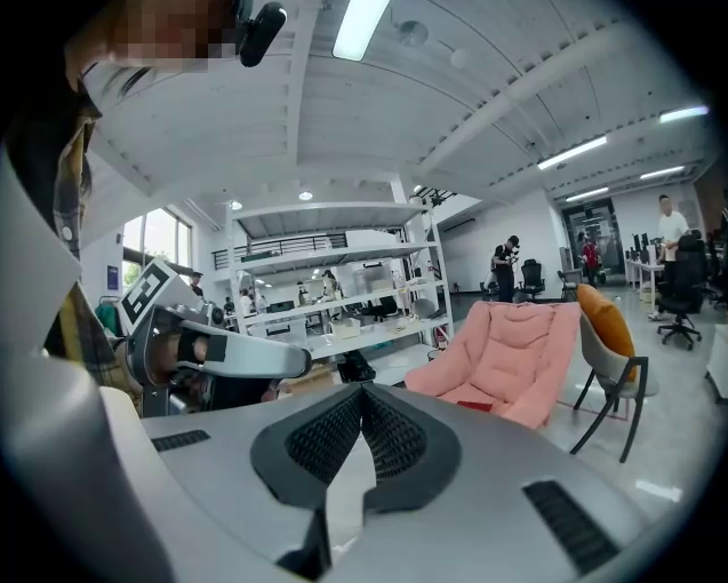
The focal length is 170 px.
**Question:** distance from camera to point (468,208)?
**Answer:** about 372.3 cm

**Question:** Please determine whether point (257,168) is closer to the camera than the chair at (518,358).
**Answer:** nope

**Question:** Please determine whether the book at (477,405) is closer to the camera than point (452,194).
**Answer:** yep

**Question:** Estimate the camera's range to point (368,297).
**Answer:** about 147.5 cm

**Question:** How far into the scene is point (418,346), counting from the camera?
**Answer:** about 219.8 cm

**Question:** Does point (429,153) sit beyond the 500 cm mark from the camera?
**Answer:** nope

